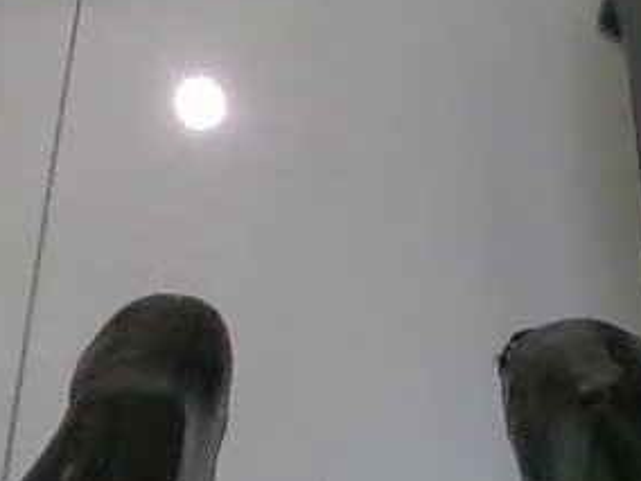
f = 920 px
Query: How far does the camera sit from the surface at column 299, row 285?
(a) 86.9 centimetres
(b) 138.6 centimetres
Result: a
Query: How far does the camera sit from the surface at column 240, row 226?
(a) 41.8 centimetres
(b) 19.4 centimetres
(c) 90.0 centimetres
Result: c
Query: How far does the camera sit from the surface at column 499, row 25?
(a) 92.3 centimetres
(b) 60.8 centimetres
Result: a
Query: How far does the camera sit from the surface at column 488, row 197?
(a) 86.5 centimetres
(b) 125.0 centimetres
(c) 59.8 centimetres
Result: a
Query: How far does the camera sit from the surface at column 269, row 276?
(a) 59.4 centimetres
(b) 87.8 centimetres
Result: b
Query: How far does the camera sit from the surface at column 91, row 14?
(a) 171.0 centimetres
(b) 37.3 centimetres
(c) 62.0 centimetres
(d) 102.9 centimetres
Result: d
